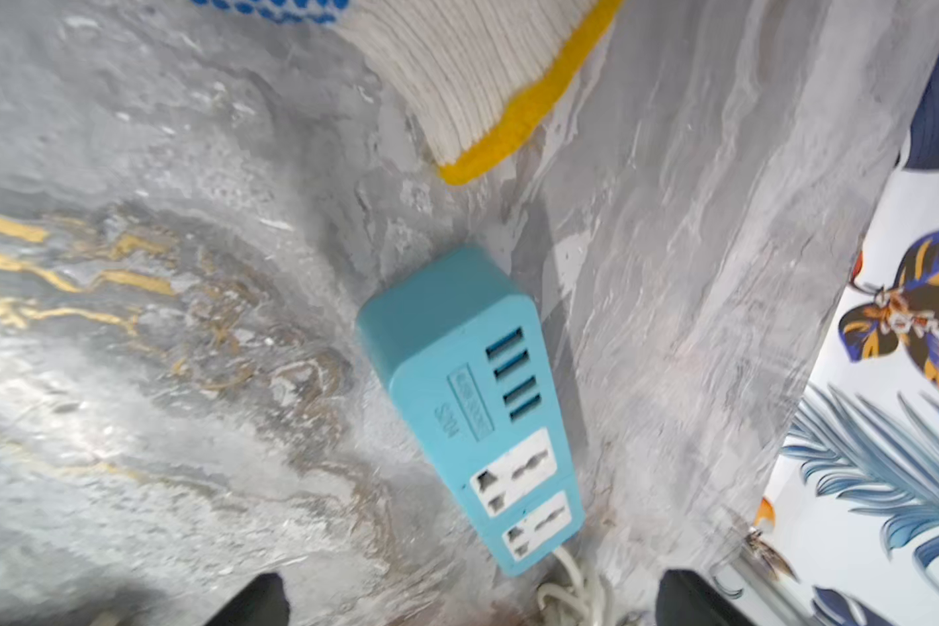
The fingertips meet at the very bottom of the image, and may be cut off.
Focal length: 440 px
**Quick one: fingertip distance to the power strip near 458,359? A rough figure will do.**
It's 6 cm.

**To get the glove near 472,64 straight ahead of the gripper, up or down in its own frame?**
In the gripper frame, pointing straight at the glove near 472,64 requires the gripper to move up.

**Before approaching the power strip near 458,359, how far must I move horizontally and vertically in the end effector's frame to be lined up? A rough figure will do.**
Move the gripper 1 cm to the left and 3 cm up.

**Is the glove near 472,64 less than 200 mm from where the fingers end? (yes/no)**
Yes

